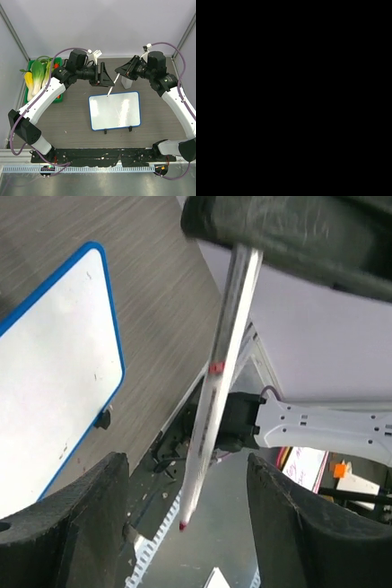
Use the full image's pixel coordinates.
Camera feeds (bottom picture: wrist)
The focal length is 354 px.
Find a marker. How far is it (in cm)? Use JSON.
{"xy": [217, 375], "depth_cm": 13.4}
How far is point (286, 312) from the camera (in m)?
0.735
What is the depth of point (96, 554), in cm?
9.5
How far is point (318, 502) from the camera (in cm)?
8.7
